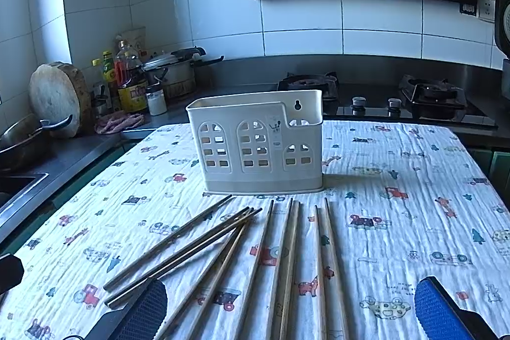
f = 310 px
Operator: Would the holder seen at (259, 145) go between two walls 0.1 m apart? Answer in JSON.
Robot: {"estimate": false}
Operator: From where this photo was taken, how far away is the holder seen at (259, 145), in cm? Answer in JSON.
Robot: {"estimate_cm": 43.1}
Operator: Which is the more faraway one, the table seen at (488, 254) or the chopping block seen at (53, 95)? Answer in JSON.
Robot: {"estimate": "chopping block"}
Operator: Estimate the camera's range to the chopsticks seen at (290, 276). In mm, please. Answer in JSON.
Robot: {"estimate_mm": 318}
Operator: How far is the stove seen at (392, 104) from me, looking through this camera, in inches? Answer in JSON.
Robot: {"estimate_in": 32.9}
